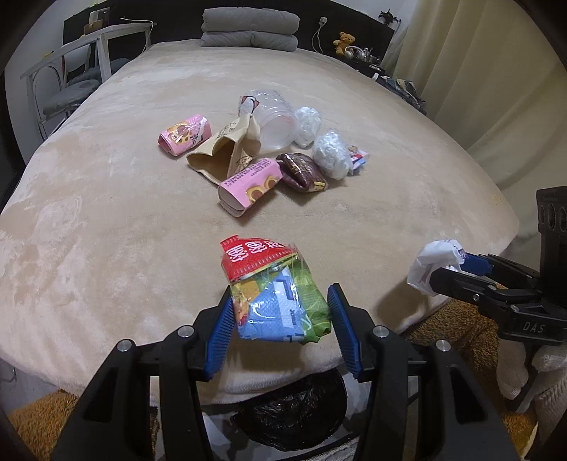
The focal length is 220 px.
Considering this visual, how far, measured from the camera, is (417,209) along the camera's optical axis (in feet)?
0.926

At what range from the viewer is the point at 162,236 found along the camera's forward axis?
16.8cm

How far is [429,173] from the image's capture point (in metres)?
0.363

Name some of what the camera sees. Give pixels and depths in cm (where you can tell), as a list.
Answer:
- bed (106, 220): 15.8 cm
- clear plastic cup (274, 120)
- brown wrapper (301, 172): 22.5 cm
- tan paper bag (220, 152): 21.6 cm
- crumpled snack wrapper (273, 290): 10.2 cm

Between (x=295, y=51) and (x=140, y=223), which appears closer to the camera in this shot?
(x=140, y=223)

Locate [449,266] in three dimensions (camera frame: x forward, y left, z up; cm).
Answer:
(12.2, -11.6, -2.1)

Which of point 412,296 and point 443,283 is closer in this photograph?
point 443,283

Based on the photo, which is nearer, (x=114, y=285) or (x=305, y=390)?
(x=114, y=285)

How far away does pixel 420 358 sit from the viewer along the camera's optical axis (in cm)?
6.2

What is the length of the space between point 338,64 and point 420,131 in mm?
972

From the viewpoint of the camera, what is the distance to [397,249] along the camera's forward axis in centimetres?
23.5

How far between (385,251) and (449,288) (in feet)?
0.368

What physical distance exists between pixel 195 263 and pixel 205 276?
1.4 centimetres

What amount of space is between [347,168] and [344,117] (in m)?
0.221

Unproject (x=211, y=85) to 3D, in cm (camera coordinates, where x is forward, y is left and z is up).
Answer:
(37.6, 16.3, 33.2)

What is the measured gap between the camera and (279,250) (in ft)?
0.384

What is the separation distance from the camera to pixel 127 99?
29.1 cm

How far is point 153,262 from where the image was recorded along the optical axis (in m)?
0.154
